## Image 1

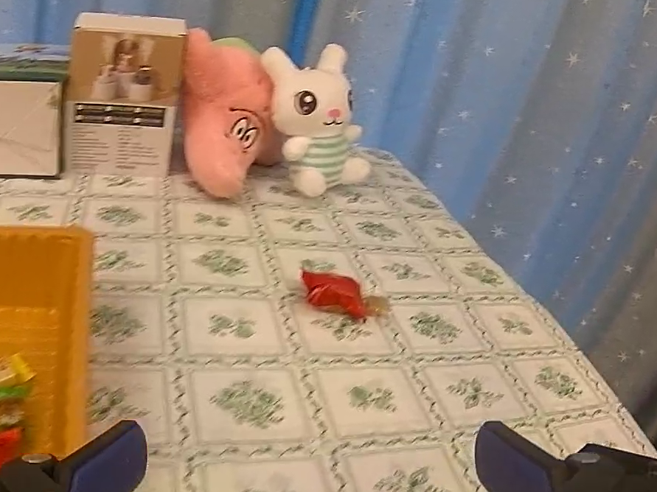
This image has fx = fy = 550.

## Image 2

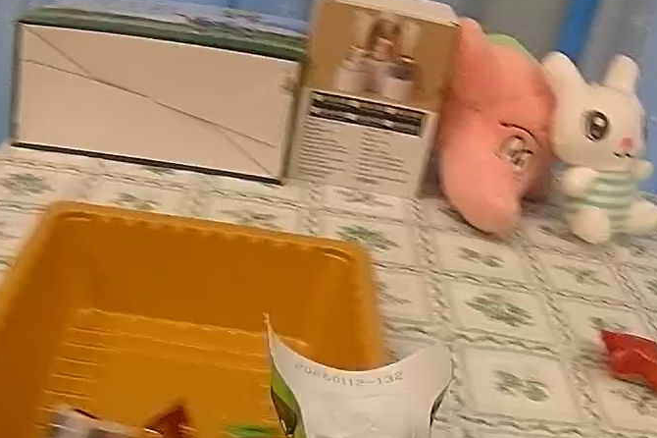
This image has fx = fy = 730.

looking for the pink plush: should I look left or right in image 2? Right.
